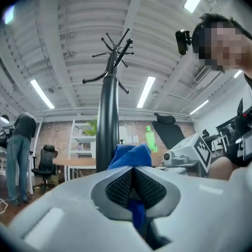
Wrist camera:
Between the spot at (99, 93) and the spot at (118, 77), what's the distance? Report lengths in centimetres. The distance is about 107.8 centimetres.
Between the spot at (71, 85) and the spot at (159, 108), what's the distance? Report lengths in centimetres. The distance is about 376.9 centimetres.
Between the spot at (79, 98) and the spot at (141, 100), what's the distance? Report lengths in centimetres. The distance is about 236.4 centimetres.
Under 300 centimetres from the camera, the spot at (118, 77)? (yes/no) yes
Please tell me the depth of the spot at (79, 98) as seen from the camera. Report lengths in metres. Estimated at 2.637 metres.
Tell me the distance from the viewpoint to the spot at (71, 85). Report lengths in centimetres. Close to 198.0 centimetres.
